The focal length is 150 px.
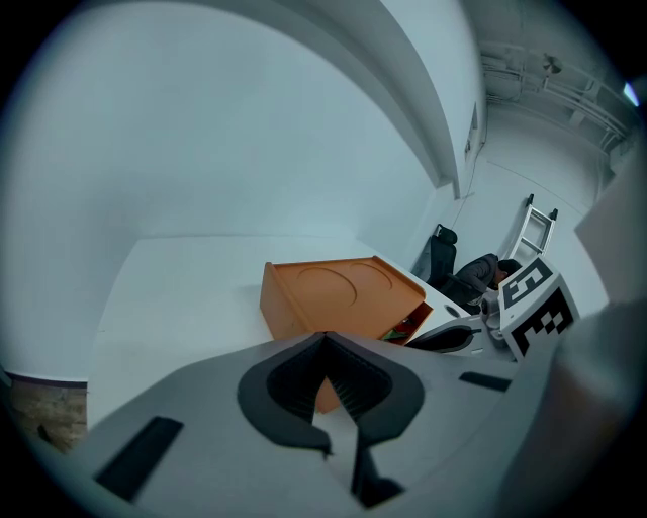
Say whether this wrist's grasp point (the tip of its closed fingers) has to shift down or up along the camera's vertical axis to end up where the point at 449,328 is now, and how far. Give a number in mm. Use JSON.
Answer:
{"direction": "down", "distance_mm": 39}

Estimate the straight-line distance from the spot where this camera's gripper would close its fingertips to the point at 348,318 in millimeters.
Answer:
54

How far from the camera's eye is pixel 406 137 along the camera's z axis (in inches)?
24.22

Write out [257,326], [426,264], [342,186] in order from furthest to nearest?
[426,264] → [342,186] → [257,326]

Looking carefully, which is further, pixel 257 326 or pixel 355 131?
pixel 355 131

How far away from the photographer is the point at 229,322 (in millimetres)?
178

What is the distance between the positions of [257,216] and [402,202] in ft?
2.955

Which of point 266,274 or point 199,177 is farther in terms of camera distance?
point 199,177

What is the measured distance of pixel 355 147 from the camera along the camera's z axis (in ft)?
1.576

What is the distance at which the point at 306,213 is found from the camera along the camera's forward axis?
509 mm

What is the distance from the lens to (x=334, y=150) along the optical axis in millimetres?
440

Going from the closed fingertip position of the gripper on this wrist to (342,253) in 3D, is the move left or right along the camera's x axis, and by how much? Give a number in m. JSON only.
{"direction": "right", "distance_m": 0.056}

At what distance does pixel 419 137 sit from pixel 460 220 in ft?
5.280

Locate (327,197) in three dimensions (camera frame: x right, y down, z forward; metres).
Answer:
(0.011, -0.220, 0.528)

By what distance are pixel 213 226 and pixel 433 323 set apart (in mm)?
612

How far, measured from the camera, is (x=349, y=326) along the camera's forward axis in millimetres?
149

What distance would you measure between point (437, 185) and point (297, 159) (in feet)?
4.836

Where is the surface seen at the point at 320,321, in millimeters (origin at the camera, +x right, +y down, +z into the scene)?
(-3, 61, 143)

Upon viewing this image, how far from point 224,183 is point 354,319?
1.302 feet

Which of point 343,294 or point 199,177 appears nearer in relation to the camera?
point 343,294

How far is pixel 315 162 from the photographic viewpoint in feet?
1.404

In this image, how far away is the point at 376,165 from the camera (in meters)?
0.593

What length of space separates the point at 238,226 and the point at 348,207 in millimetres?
431

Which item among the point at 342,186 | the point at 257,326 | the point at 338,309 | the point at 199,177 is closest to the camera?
the point at 338,309

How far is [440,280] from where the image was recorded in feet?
4.293

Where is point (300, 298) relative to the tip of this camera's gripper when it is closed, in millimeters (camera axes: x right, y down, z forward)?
(-33, -9, 52)

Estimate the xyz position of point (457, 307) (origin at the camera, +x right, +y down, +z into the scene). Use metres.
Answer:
(0.497, 0.181, 0.447)
